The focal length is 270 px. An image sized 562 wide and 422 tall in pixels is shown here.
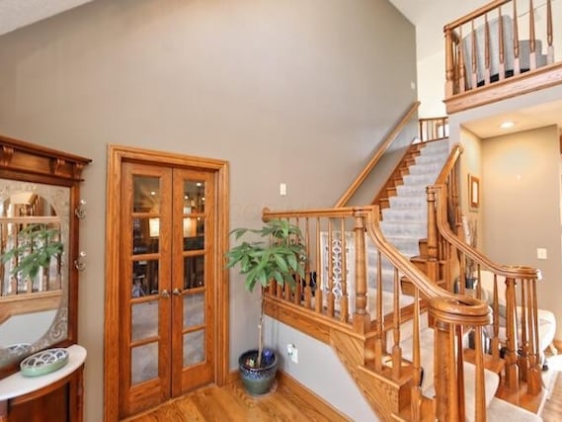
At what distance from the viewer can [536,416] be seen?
1.85 meters

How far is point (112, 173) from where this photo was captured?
6.47 ft

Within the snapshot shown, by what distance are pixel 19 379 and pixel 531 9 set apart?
16.0ft

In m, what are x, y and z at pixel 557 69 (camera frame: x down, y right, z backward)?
(-1.31, 2.56, -2.64)

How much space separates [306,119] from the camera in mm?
3321

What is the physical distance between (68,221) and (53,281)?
382 millimetres

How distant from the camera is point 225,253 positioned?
2.43 m

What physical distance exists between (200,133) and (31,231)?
1.44 meters

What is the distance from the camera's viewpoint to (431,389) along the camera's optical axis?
196 centimetres

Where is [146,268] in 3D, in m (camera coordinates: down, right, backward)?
(0.48, -1.13, -2.22)

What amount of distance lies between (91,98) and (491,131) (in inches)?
172

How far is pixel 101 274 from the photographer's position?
1.92m

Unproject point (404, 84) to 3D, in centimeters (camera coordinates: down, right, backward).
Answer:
(-220, 214, -482)

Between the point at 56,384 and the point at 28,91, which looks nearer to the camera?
the point at 56,384

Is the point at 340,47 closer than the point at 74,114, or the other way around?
the point at 74,114

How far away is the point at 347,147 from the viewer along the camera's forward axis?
3786 millimetres

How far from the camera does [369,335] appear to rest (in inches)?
72.9

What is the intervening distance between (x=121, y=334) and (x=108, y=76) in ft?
6.50

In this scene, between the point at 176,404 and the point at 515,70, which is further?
the point at 515,70

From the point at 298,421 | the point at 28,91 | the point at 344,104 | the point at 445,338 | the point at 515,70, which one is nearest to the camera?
the point at 445,338

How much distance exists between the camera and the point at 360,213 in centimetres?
183

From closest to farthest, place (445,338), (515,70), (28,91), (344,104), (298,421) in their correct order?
1. (445,338)
2. (28,91)
3. (298,421)
4. (515,70)
5. (344,104)

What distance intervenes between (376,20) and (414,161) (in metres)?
2.37
